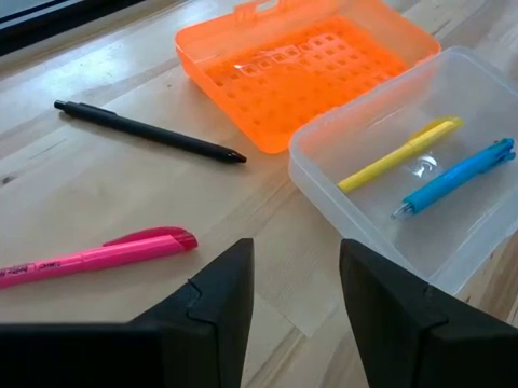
If the picture were mirrored horizontally, on which side of the yellow pen located at (x=446, y=124) would the black pen located at (x=86, y=112) show up, right or left? Return JSON.

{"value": "right"}

Suppose the yellow pen located at (x=446, y=124) gets towed away from the black pen located at (x=86, y=112). Which side of the yellow pen located at (x=446, y=124) is at the back, right or left? Return JSON.

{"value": "left"}

To move the blue pen located at (x=496, y=155) toward the frame edge it is already nearest, should the wrist yaw left or right? Return JSON.

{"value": "left"}

